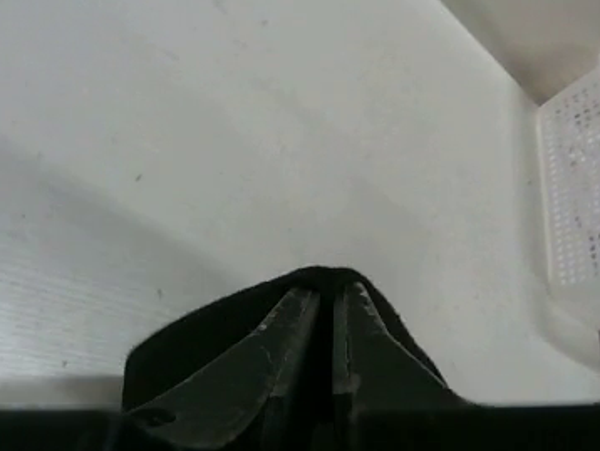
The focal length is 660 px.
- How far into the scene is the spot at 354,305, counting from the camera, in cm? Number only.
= 12.3
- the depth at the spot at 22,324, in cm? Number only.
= 30.2
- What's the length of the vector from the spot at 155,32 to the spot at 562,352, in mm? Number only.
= 580
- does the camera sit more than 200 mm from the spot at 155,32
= Yes.
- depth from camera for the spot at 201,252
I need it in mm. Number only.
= 385
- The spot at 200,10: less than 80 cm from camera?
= Yes.
